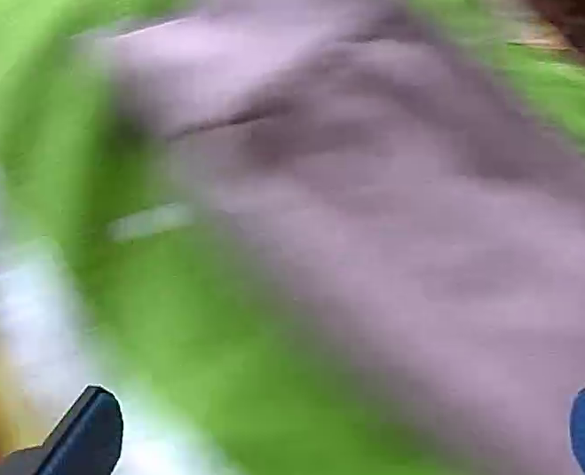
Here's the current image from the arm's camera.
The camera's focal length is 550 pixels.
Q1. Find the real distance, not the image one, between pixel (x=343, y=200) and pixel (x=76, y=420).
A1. ~11.7 centimeters

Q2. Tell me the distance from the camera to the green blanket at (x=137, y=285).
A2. ~16.1 centimeters

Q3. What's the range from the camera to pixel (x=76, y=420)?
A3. ~9.5 centimeters

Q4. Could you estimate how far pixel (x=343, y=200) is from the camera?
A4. ~18.4 centimeters

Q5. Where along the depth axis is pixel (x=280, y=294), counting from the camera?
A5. ~16.3 centimeters

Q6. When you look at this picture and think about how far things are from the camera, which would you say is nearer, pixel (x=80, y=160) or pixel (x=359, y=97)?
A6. pixel (x=80, y=160)

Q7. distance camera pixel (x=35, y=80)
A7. ~17.5 centimeters

